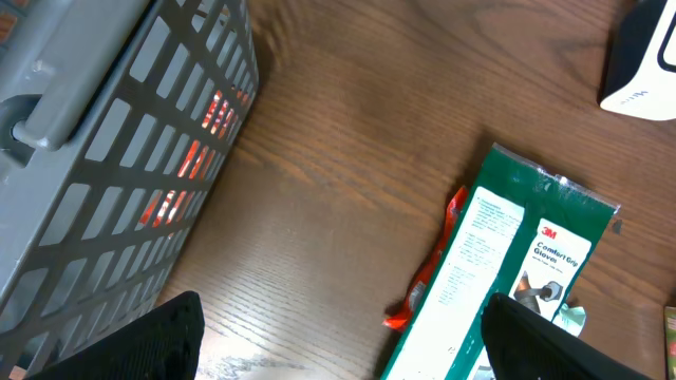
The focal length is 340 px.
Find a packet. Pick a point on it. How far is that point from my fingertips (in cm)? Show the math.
Where the fingertips would meet: at (337, 311), depth ≈ 9.5 cm
Packet: at (533, 220), depth ≈ 32.9 cm
Ahead = object depth - fingertip depth = 32.9 - 9.5 = 23.4 cm
Right of the fingertips ≈ 18.8 cm
Down from the fingertips ≈ -0.4 cm
Straight-line distance = √(ahead² + right² + down²) = √(23.4² + 18.8² + (-0.4)²) = 30.0 cm
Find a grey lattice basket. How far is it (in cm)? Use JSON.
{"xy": [101, 196], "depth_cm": 14.9}
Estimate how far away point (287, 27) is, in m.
0.379
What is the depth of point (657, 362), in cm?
37.8
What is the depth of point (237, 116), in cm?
29.9
